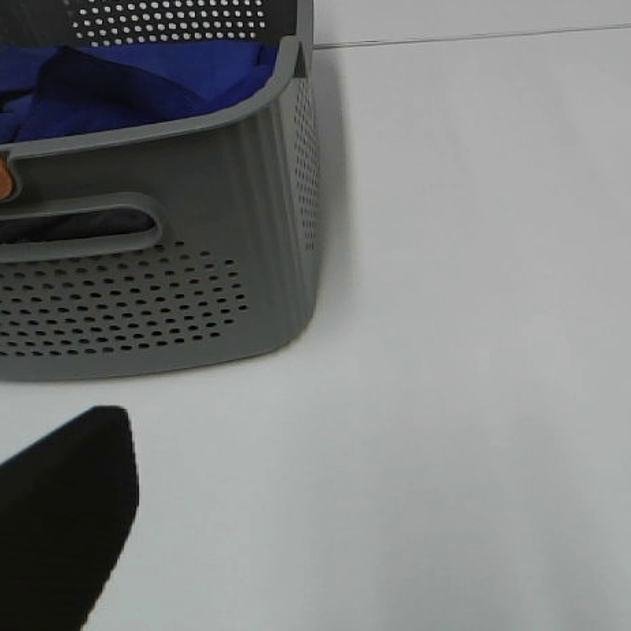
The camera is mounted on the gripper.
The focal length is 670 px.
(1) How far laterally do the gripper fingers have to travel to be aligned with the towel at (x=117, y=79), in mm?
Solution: left: 184
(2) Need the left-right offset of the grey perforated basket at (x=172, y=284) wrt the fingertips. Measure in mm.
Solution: left: 119
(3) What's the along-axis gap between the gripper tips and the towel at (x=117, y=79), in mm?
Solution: 375
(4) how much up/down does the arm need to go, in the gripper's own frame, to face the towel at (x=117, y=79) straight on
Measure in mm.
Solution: up: 33
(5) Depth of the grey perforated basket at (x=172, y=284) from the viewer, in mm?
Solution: 364
